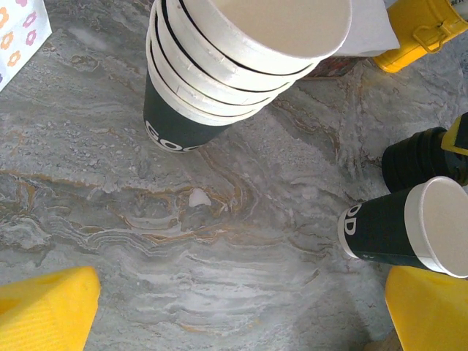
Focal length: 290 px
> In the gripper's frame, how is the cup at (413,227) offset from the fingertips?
14.6cm right, 7.1cm down, 13.2cm forward
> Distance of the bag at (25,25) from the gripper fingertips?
approximately 23.7cm
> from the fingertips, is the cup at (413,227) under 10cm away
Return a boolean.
false
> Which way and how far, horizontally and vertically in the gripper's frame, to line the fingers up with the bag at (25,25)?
15.6cm left, 8.1cm up
